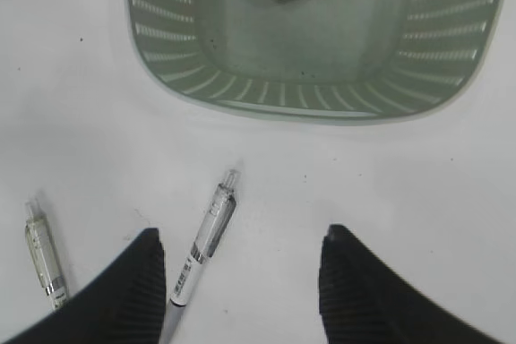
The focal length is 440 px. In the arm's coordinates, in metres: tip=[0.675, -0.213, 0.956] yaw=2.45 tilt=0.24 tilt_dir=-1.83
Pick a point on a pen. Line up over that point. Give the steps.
Pen: pixel (38, 231)
Where the gripper would land: (260, 135)
Gap right in the image ≈ -0.146 m
Gap up in the image ≈ -0.065 m
Image right, in the arm's axes = (cos(yaw), sin(yaw)) = (cos(2.45), sin(2.45)) = (-0.770, 0.638)
Image up, in the arm's axes = (-sin(yaw), cos(yaw)) = (-0.638, -0.770)
Move = gap right · image right + gap up · image up = -0.146 · (-0.770, 0.638) + (-0.065) · (-0.638, -0.770) = (0.154, -0.043) m
New position = tip + move = (0.675, -0.213) + (0.154, -0.043) = (0.829, -0.256) m
Distance to move = √(0.154² + (-0.043)²) = 0.160 m
Lined up before moving (within 0.02 m)? 0.160 ≥ 0.02, so no
